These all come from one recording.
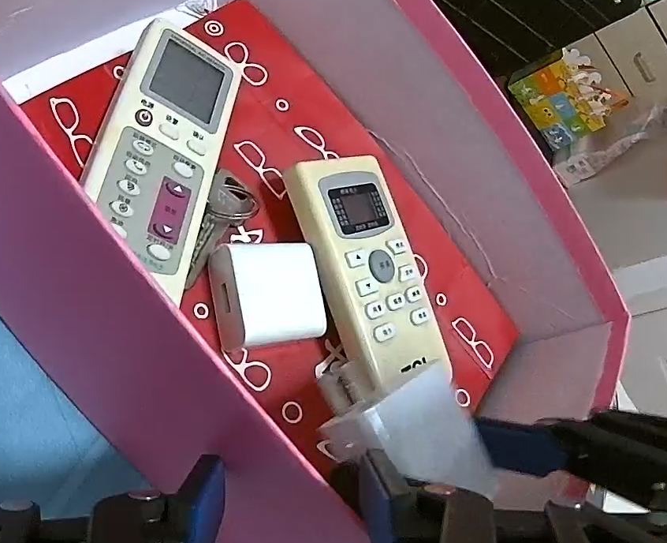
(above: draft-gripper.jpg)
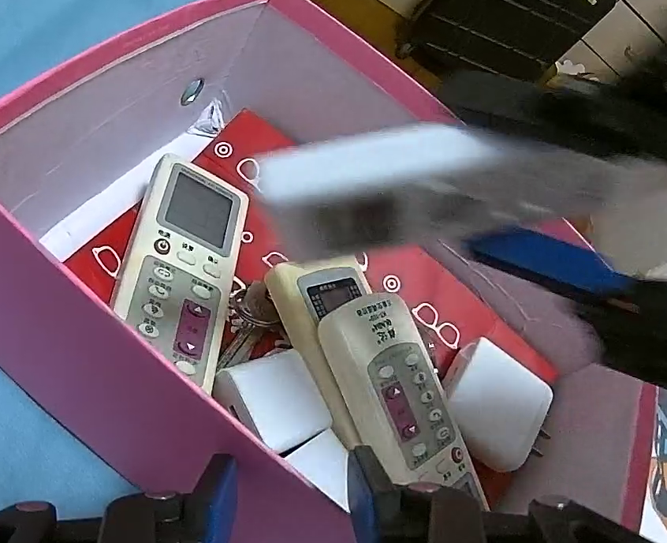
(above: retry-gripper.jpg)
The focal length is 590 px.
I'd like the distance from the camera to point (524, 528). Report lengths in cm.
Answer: 9.1
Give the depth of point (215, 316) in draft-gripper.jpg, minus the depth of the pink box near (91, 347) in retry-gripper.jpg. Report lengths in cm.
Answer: 7.0
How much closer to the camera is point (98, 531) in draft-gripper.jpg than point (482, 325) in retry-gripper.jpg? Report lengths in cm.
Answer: 24.8
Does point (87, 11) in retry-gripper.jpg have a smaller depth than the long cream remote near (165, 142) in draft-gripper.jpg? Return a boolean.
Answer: false
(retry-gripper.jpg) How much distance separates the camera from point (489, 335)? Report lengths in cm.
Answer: 32.9
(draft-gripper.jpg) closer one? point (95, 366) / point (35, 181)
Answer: point (35, 181)
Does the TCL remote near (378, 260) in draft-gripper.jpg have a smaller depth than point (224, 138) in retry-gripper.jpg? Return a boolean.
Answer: true
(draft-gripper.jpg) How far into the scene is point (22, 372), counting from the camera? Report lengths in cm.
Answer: 18.9
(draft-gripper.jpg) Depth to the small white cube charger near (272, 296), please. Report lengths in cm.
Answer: 23.0
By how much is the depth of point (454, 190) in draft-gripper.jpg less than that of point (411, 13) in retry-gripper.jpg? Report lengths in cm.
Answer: 125.9
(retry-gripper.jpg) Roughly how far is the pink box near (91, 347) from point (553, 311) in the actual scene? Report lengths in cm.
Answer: 24.9
